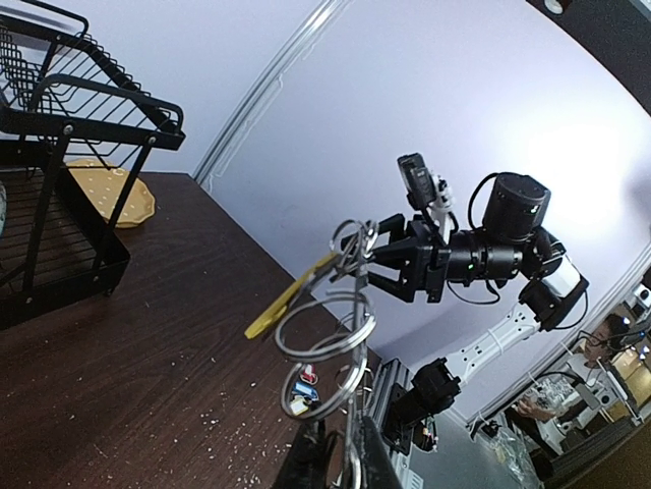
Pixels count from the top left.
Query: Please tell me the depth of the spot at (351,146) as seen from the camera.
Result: About 79.2 centimeters from the camera.
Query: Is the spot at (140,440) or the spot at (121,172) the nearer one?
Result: Going with the spot at (140,440).
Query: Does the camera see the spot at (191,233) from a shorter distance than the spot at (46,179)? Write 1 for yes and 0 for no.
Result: 0
